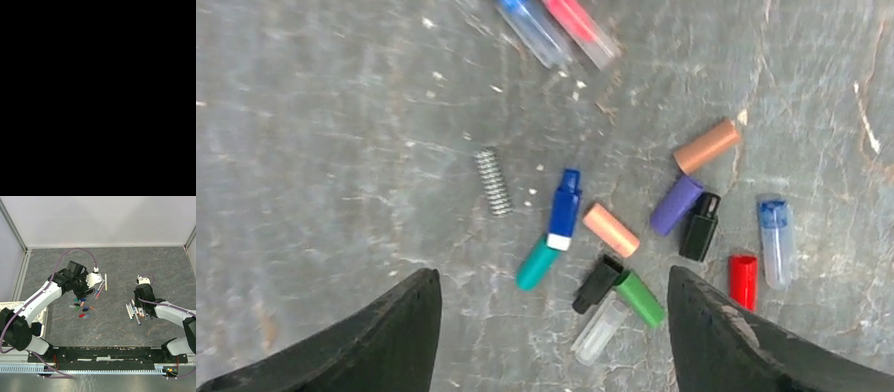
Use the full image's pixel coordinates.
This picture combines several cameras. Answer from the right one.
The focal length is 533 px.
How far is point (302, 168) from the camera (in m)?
0.308
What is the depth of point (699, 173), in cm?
26.1
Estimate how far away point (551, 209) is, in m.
0.283
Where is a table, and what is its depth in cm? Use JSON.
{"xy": [215, 100], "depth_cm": 30.7}
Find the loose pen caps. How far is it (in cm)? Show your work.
Position in the image: (610, 230)
Opposite edges: (587, 209), (634, 252)
Span in the image = √((634 - 587)² + (252 - 209)²) = 64 px
True span ≈ 3.3 cm
Depth = focal length × true span / span in the image = 533 × 3.3 / 64 = 27.5 cm
